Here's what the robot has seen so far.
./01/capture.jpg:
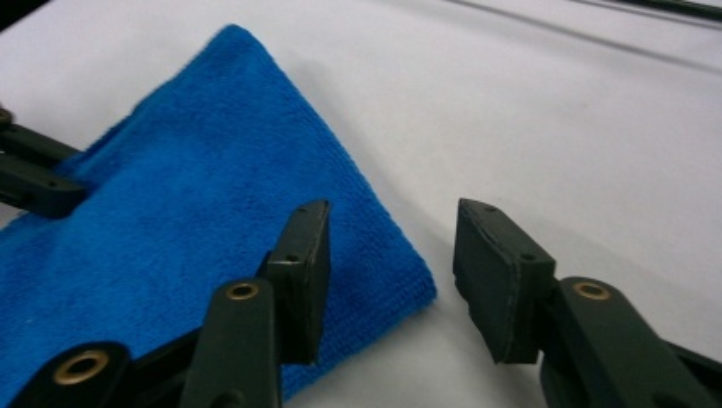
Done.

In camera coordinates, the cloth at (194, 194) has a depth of 15.8 centimeters.
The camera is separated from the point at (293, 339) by 7.2 centimeters.
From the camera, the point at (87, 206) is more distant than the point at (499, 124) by 2.4 centimeters.
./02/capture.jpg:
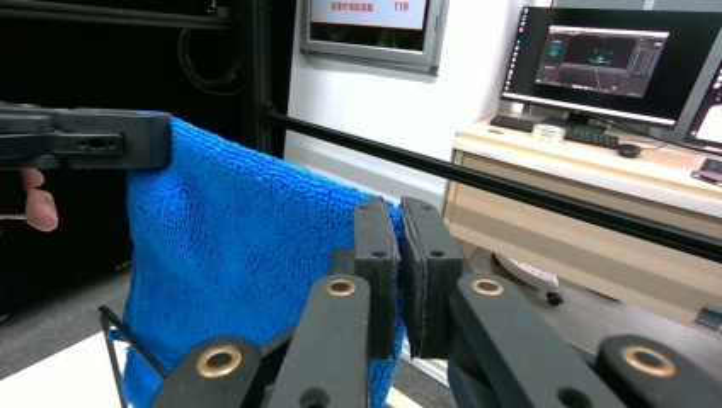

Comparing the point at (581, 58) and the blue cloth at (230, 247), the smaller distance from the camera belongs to the blue cloth at (230, 247).
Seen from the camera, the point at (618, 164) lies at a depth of 109.4 centimeters.
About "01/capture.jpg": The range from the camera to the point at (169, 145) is 17.8 centimeters.
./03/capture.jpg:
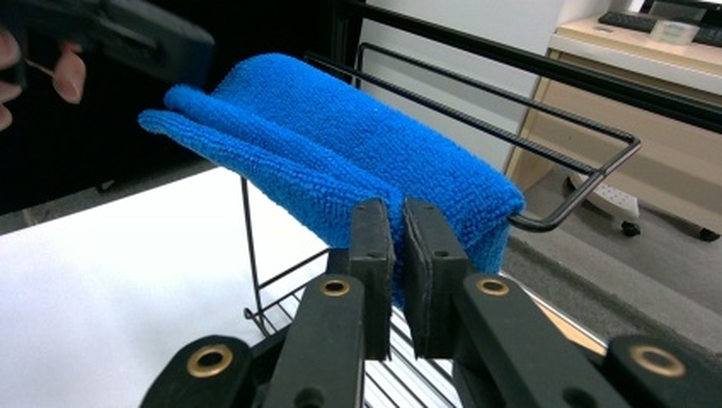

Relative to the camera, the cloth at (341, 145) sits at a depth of 12.9 centimeters.
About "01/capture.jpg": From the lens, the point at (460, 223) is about 9.5 centimeters away.
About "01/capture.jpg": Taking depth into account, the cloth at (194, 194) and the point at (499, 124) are 12.9 centimeters apart.
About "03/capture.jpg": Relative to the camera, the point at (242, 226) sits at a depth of 48.6 centimeters.
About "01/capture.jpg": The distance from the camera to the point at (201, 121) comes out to 17.7 centimeters.
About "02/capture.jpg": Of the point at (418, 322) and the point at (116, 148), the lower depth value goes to the point at (418, 322).
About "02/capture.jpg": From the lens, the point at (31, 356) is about 118.6 centimeters away.
